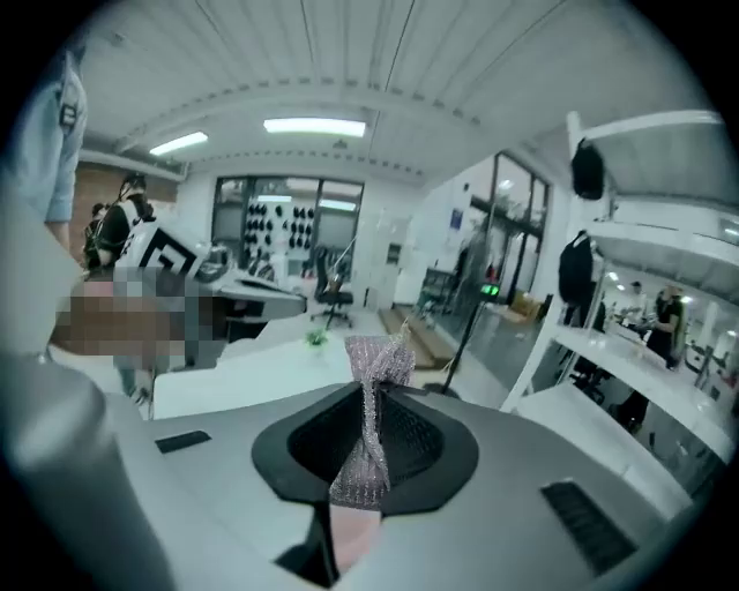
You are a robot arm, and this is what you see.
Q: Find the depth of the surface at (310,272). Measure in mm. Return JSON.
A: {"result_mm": 3396}
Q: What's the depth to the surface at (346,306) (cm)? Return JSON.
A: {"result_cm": 328.7}
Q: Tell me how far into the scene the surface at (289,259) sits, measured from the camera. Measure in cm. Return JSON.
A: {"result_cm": 348.0}
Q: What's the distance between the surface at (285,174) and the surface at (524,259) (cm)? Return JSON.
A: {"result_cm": 621.1}
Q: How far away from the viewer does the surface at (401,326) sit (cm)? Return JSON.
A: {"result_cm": 272.2}
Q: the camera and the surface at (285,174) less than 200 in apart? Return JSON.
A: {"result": true}
